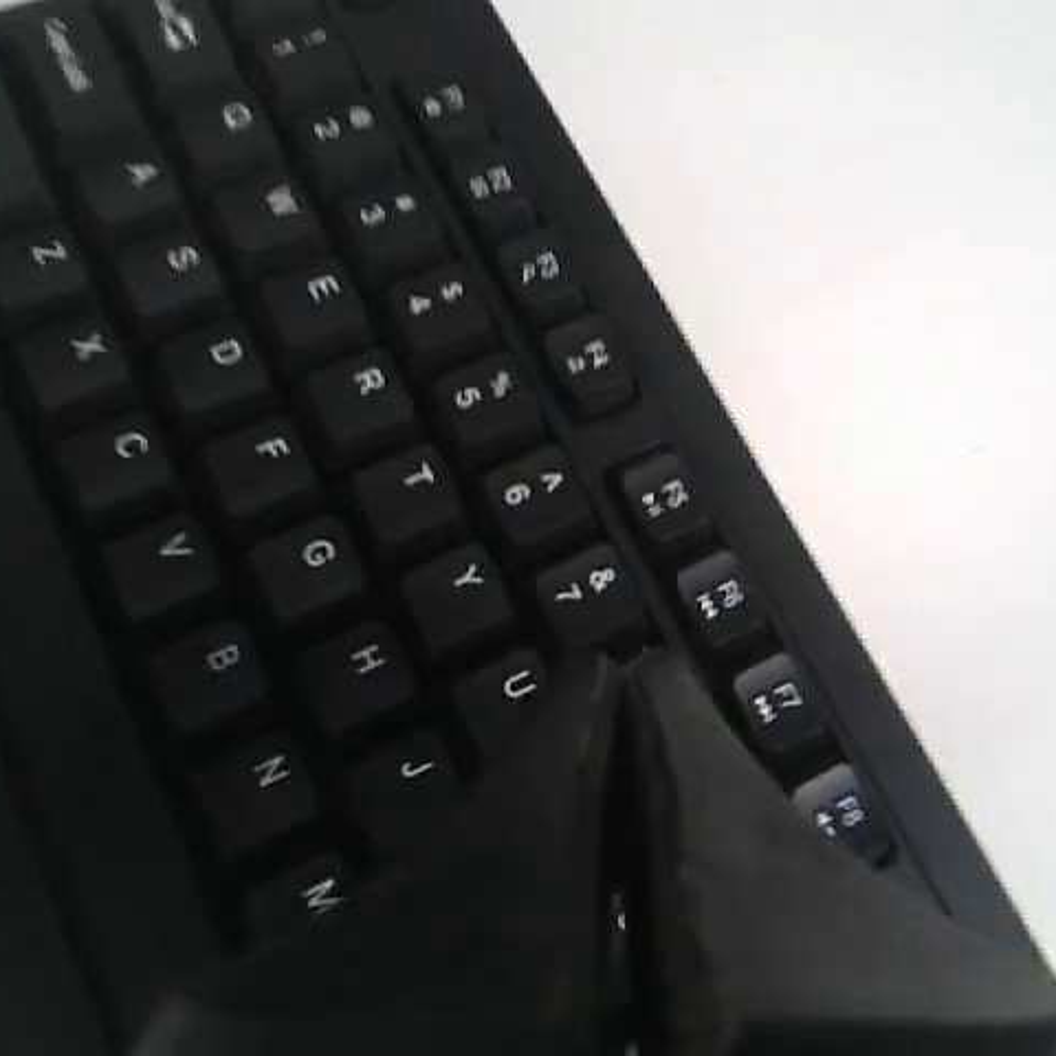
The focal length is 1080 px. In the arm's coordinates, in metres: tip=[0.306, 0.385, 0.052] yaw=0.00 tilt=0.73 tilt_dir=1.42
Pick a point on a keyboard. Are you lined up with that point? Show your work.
Keyboard: pixel (315, 423)
Going straight down, the gripper lands at: (566, 815)
Gap right in the image ≈ -0.043 m
Gap up in the image ≈ 0.060 m
Image right, in the arm's axes = (cos(yaw), sin(yaw)) = (cos(0.00), sin(0.00)) = (1.000, 0.000)
Image up, in the arm's axes = (-sin(yaw), cos(yaw)) = (0.000, 1.000)
Move = gap right × image right + gap up × image up = -0.043 × (1.000, 0.000) + 0.060 × (0.000, 1.000) = (-0.043, 0.060) m
New position = tip + move = (0.306, 0.385) + (-0.043, 0.060) = (0.263, 0.445) m
Length of the move = √((-0.043)² + 0.060²) = 0.074 m
Lined up (within 0.02 m)? 0.074 ≥ 0.02, so no
